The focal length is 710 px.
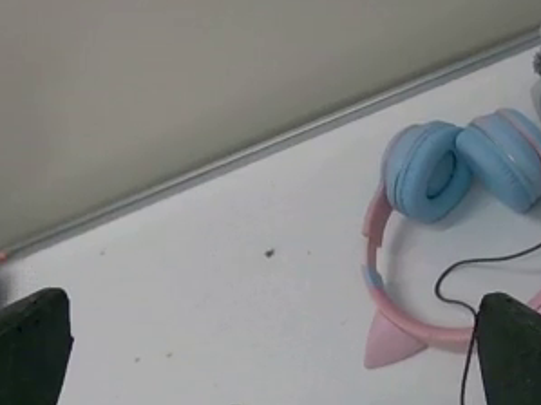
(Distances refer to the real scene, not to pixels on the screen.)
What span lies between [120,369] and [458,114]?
420mm

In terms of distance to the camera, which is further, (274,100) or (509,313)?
(274,100)

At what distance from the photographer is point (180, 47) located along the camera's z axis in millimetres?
767

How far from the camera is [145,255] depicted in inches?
31.87

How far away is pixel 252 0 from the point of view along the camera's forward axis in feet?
2.370

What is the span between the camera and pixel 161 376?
0.676 metres

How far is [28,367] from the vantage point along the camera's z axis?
0.128m

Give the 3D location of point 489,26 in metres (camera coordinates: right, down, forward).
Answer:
(0.229, -0.184, 0.736)

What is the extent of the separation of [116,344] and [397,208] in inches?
13.08

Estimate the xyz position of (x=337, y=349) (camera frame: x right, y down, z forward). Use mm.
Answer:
(56, 123, 591)

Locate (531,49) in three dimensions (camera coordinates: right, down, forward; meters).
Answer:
(0.260, -0.152, 0.699)

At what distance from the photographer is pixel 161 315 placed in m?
0.732

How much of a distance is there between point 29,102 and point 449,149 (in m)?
0.499

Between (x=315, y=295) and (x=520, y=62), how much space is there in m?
0.308

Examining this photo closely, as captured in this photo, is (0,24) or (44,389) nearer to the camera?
(44,389)

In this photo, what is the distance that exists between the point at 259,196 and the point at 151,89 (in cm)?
17.7

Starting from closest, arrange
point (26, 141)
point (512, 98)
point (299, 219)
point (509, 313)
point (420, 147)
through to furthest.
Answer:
1. point (509, 313)
2. point (420, 147)
3. point (512, 98)
4. point (299, 219)
5. point (26, 141)

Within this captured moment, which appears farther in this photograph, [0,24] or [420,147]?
[0,24]

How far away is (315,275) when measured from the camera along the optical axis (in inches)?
25.86

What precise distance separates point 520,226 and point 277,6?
0.333 m

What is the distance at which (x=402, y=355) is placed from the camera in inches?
21.80

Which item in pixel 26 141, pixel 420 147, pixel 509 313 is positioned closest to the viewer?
pixel 509 313

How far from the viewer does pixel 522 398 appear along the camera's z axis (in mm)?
118
